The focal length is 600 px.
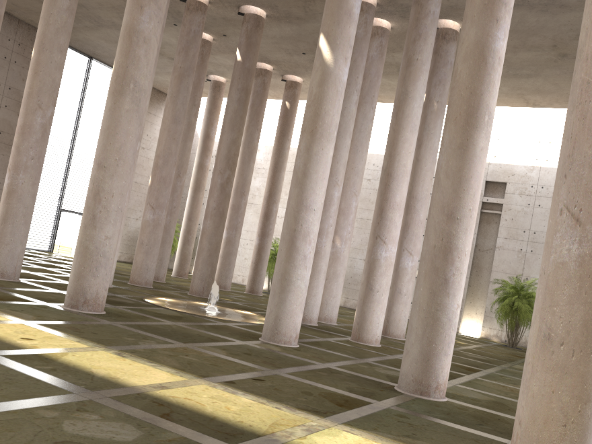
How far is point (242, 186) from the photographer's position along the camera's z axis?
27.2 metres

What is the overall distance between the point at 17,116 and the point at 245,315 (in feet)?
58.4

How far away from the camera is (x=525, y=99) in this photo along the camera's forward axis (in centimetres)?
2563

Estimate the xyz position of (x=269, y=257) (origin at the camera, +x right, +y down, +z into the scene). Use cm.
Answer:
(-135, 181, 3042)

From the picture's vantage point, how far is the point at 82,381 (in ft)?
22.0

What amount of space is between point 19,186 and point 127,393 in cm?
1031

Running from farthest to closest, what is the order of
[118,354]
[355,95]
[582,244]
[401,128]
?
[355,95], [401,128], [118,354], [582,244]

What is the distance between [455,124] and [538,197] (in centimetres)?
1914

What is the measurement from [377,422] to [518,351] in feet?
59.2

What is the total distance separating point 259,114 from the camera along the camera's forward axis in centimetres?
2745

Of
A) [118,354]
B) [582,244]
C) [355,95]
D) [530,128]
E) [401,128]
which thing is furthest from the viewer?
[530,128]

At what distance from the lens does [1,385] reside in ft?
19.6

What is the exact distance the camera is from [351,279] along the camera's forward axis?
31.0 metres

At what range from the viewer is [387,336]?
1901 cm

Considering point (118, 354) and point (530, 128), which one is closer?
point (118, 354)

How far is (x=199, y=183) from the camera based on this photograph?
3056 centimetres

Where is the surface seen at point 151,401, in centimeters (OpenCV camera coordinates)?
(-156, 193, 638)

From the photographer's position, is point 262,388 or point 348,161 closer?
point 262,388

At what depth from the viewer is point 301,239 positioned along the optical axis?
12.7 m

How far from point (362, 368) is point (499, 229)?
60.5 ft

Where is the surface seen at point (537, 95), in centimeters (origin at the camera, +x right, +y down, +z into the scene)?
(1001, -526, 2479)

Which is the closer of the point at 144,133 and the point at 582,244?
the point at 582,244

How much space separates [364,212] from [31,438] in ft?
89.4
